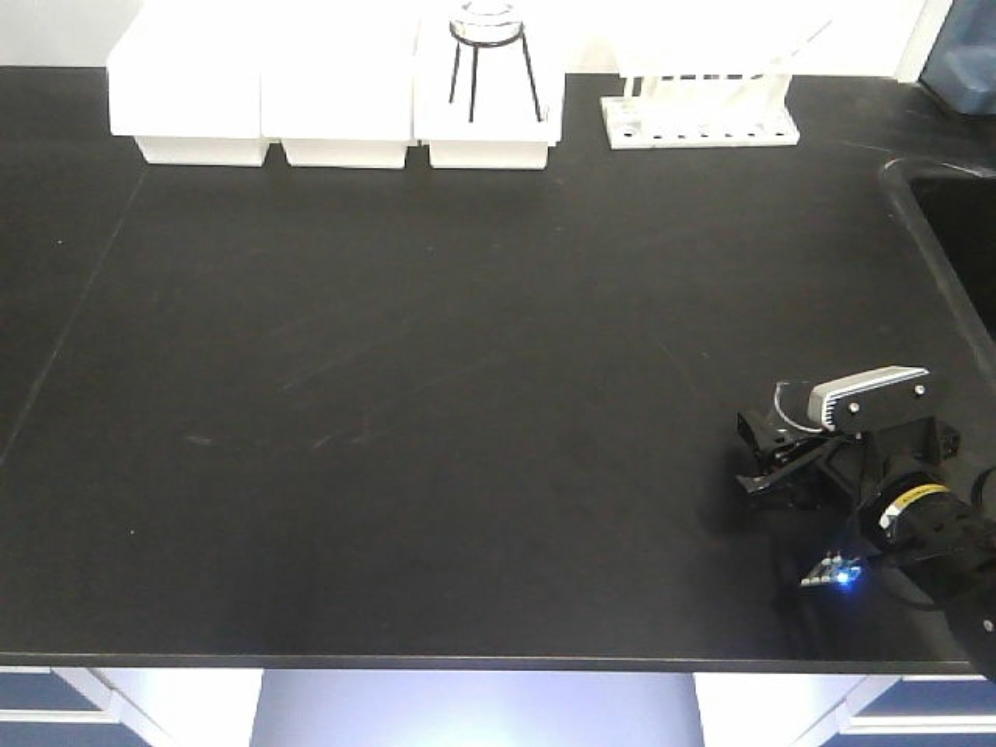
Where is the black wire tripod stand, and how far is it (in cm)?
(536, 103), 92.2 cm
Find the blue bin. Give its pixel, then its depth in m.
(954, 70), 0.902 m
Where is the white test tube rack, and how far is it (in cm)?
(654, 111), 88.0 cm
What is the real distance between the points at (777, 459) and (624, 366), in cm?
17.3
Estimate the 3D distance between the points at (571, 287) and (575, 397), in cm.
13.2
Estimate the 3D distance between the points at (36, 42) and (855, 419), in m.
1.05
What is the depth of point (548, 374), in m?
0.68
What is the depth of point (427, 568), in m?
0.55
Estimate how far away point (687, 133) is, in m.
0.90
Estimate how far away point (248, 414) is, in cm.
63.9
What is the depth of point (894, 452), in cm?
48.9
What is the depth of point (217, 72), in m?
0.97
